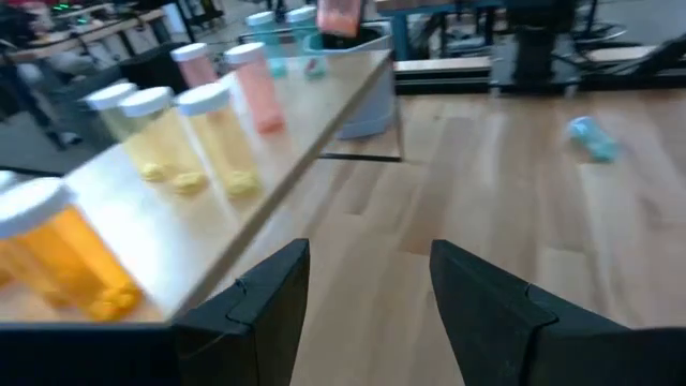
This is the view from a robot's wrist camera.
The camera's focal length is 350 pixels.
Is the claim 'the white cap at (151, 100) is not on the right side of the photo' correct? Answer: yes
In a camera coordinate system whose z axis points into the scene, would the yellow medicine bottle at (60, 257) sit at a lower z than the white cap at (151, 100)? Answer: yes
